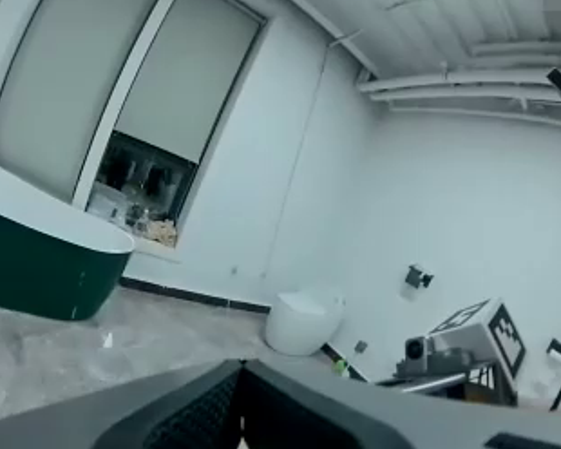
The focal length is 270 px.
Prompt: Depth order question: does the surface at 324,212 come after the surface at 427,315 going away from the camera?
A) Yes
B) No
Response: A) Yes

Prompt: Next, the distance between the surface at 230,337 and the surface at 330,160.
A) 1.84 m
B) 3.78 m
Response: A) 1.84 m

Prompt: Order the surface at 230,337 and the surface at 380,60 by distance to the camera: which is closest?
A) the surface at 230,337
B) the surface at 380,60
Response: A) the surface at 230,337

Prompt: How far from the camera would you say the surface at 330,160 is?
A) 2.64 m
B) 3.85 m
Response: A) 2.64 m

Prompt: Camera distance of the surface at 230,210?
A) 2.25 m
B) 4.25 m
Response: A) 2.25 m

